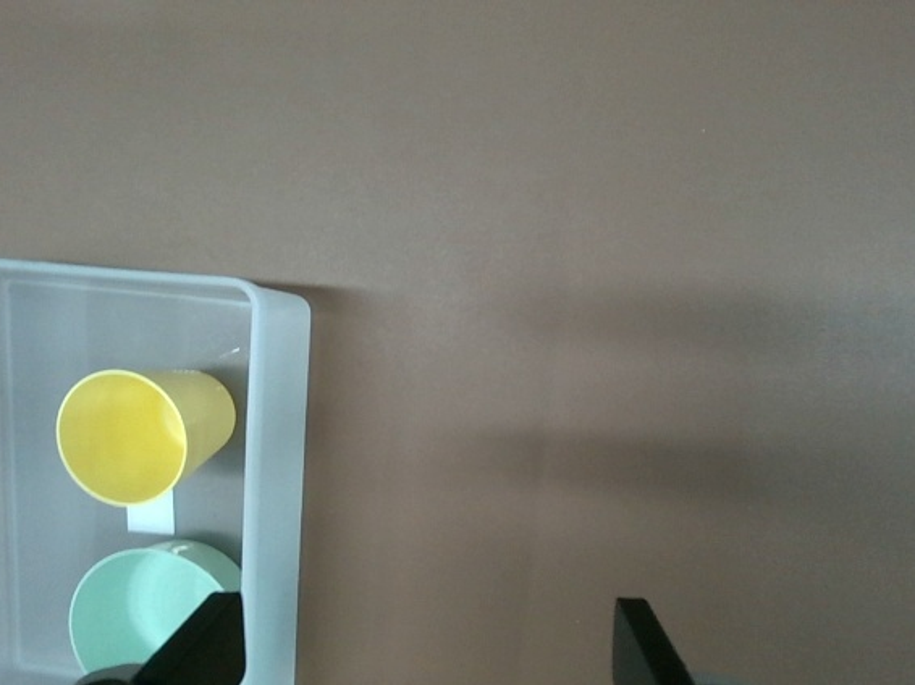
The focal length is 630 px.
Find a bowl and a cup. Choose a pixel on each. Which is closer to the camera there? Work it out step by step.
Bowl: pixel (141, 601), depth ≈ 45.2 cm
Cup: pixel (141, 435), depth ≈ 39.4 cm
Compare the depths: 39.4 < 45.2
Answer: cup
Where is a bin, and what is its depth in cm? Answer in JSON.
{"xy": [272, 517], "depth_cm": 37.2}
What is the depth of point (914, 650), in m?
0.40
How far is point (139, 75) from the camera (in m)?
0.40
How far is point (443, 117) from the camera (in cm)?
38.4
